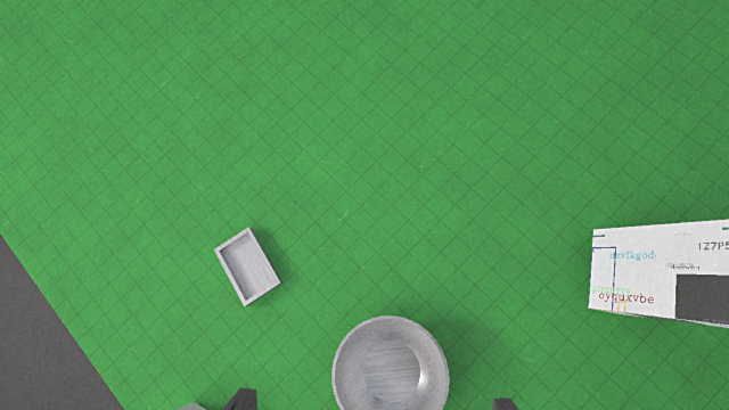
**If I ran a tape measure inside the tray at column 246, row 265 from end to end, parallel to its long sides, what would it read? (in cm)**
6.4 cm

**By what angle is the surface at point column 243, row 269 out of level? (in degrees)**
0 deg

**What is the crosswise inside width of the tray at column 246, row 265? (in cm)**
3.8 cm

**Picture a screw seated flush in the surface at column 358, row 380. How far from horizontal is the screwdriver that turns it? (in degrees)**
49 deg

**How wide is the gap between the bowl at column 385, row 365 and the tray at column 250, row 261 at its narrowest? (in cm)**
9.5 cm

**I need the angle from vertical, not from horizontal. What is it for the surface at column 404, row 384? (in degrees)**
90 deg

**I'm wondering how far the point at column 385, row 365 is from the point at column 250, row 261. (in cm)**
18.4 cm

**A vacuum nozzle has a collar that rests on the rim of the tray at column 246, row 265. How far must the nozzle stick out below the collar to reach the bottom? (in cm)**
0.8 cm

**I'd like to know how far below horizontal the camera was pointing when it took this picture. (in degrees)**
75 deg

